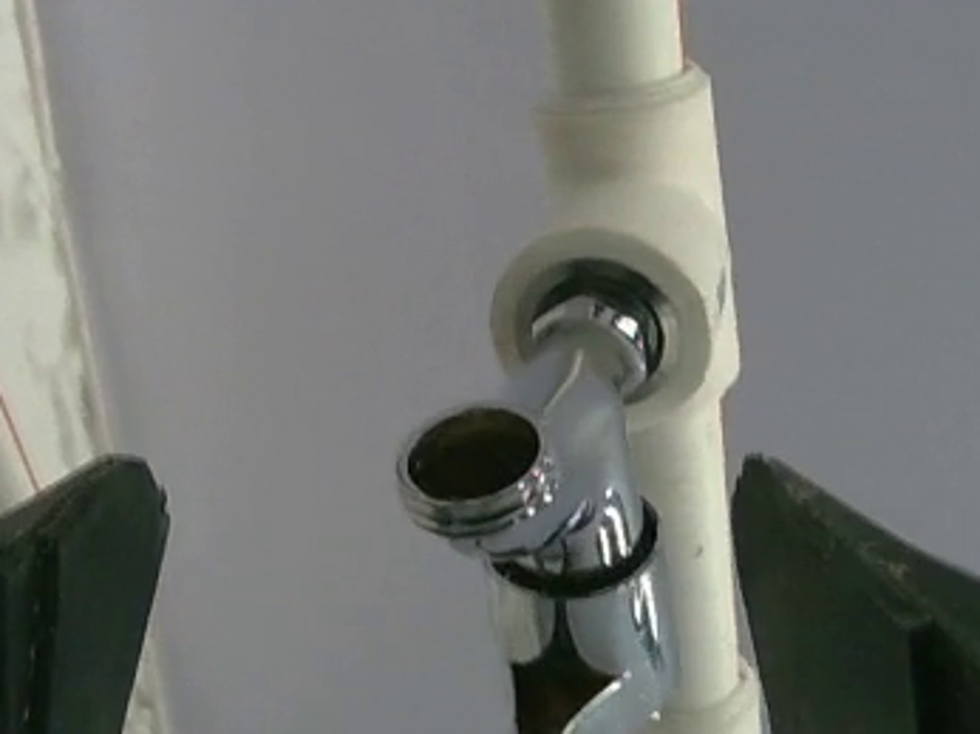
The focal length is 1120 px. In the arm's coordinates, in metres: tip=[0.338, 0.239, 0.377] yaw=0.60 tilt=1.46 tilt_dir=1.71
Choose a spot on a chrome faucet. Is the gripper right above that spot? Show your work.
Chrome faucet: at (516, 480)
Spot straight below the gripper: (441, 479)
Error right in the picture ≈ -0.013 m (as if seen from straight overhead; perspective puts the point's pixel right of the landing spot)
Error up in the picture ≈ -0.002 m
Picture right, in the arm's axes = (cos(yaw), sin(yaw)) = (cos(0.60), sin(0.60)) = (0.825, 0.565)
Picture up, in the arm's axes = (-sin(yaw), cos(yaw)) = (-0.565, 0.825)
Move = error right × picture right + error up × picture up = -0.013 × (0.825, 0.565) + (-0.002) × (-0.565, 0.825) = (-0.010, -0.009) m
Goal = tip + move = (0.338, 0.239) + (-0.010, -0.009) = (0.328, 0.230) m
Length of the move = √((-0.010)² + (-0.009)²) = 0.013 m
Lined up (within 0.02 m)? 0.013 < 0.02, so yes
